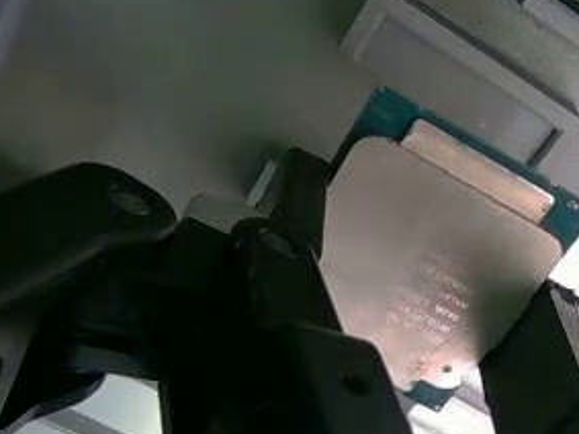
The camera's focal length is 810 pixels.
Q1. Can you tell how far point (512,277) is from the camera? A rough figure will do.
A1. 5 inches

Q2. Now determine: point (508,314) or point (39,117), which is farther from the camera?
A2. point (39,117)

Q3. quick check: point (21,39) or the cpu at pixel (442,269) closer to cam?
A3. the cpu at pixel (442,269)

Q4. point (176,41) further than 4 inches from cam
Yes or no?
A4. yes

Q5. Do you think point (203,37) or point (469,301) is closer to the camera?
A5. point (469,301)

Q6. For the log: distance between point (176,41) and point (512,277)? A rough figure will do.
A6. 4 inches

Q7. Checking: how far is the cpu at pixel (442,269) from point (21,39)? A rough figure will do.
A7. 5 inches

Q8. How much is the distance from point (39,117) to point (508,314)? A rough figure will do.
A8. 5 inches

